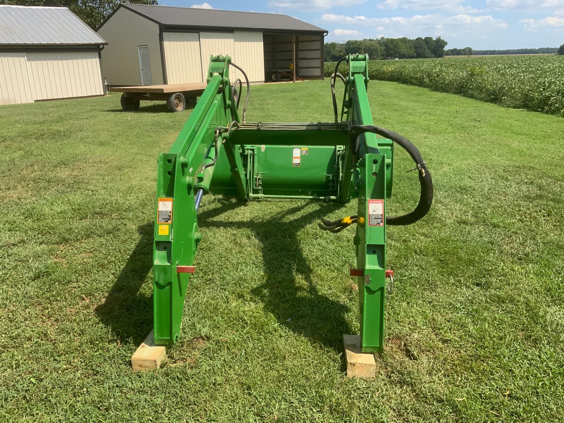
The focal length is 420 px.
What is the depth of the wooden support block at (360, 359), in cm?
235.2
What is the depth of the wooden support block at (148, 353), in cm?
239.8
